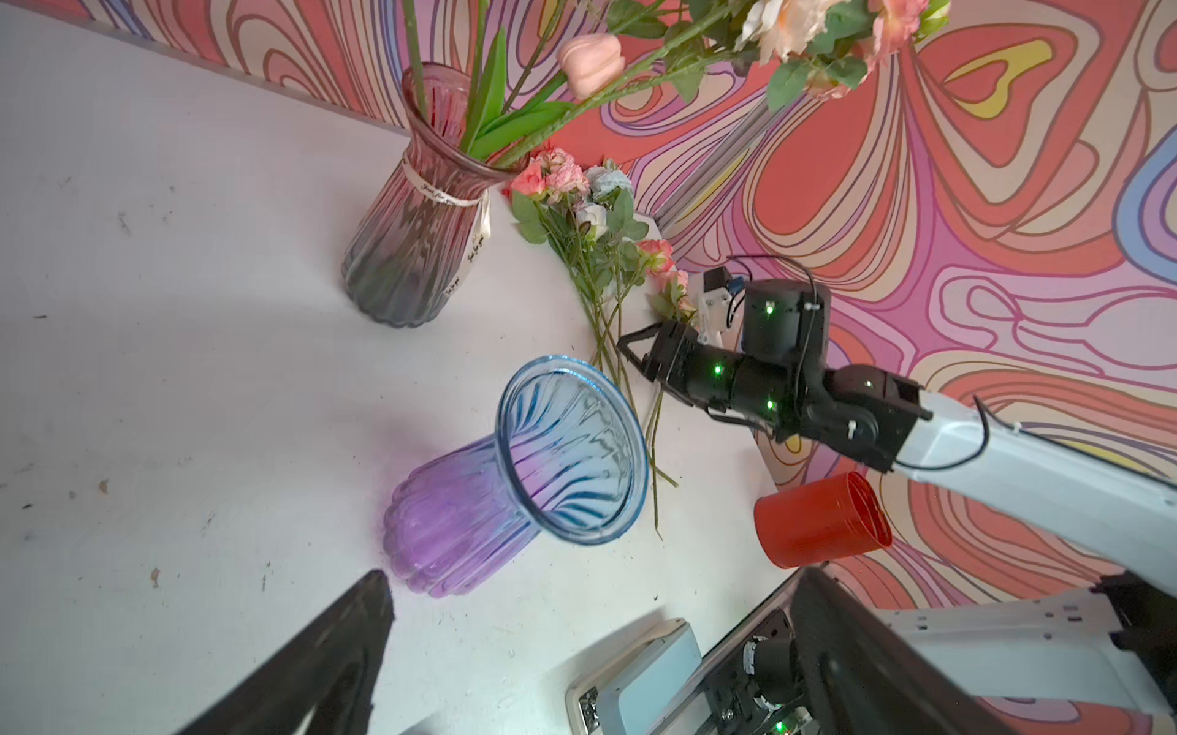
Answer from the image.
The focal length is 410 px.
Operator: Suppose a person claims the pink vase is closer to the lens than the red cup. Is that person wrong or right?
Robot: Right.
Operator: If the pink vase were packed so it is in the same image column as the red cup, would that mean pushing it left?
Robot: No.
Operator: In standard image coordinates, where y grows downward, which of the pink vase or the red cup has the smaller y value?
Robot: The pink vase.
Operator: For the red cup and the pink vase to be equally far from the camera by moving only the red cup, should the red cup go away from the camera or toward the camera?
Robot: Toward the camera.
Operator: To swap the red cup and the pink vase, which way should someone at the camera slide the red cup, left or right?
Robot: Left.
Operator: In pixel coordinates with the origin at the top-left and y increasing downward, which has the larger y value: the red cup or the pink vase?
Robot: The red cup.
